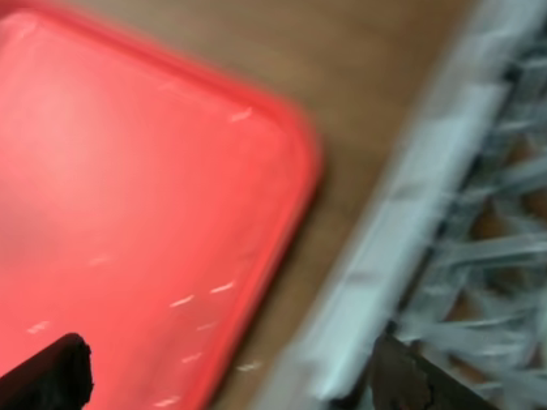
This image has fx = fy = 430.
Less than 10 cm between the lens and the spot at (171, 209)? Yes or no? no
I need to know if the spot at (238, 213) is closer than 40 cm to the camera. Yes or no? yes
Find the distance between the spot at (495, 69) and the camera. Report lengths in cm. 21.3 cm
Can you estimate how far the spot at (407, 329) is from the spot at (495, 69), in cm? 15.4 cm
